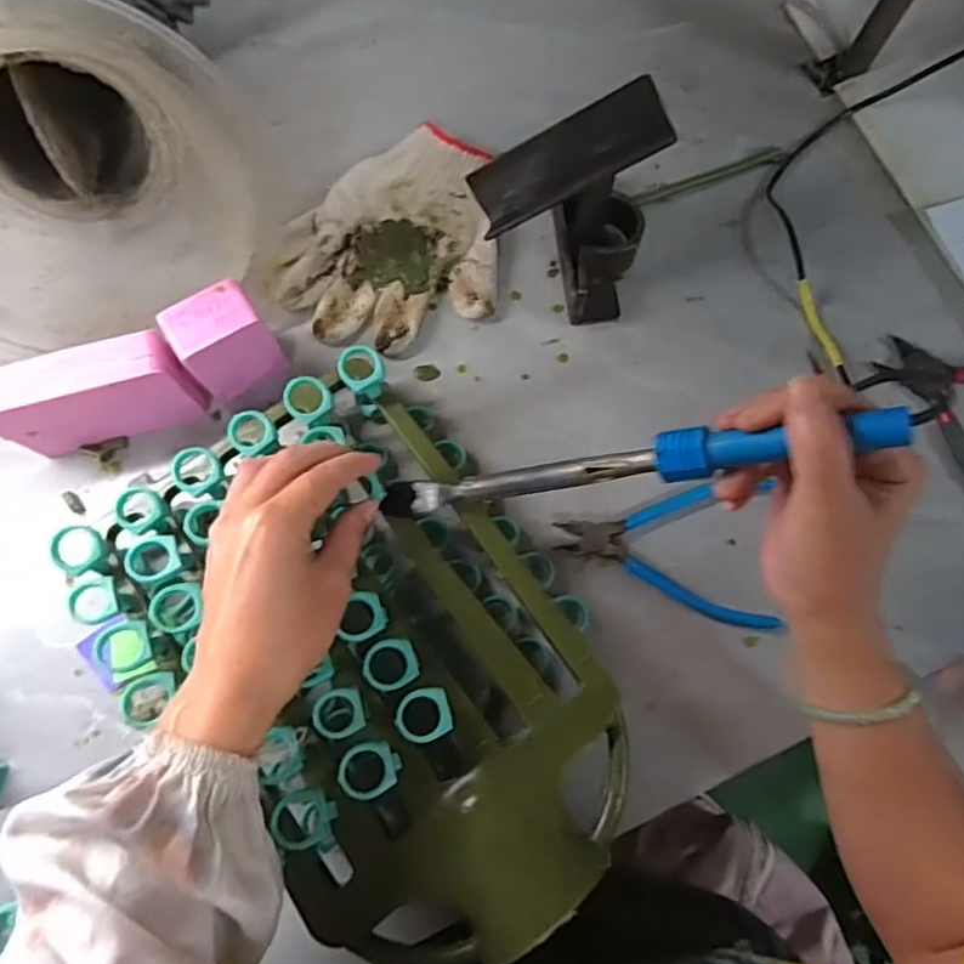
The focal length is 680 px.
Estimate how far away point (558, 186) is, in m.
0.416
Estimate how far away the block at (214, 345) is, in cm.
44.4
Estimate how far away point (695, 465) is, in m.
0.339
